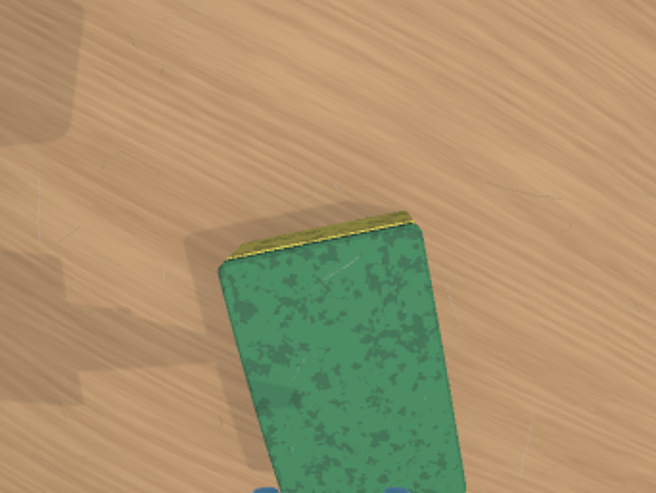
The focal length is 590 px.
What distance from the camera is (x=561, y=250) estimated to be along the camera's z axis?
7.59 inches

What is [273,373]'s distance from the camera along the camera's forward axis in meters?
0.167

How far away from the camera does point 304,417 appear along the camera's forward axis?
6.65 inches

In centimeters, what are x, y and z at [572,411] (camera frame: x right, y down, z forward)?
(9.1, 6.2, 20.3)

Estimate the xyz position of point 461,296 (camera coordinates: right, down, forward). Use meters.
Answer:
(0.045, 0.017, 0.197)

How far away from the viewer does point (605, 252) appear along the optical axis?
19.2cm

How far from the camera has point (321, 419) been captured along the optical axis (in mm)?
169

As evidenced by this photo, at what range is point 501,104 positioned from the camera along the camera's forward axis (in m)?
0.185

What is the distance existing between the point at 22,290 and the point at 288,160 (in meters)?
0.112

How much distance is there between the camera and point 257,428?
20.8 centimetres

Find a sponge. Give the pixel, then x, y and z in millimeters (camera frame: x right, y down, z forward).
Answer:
[346, 365], at (5, 34, 166)

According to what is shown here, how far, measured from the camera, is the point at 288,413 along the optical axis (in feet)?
0.554
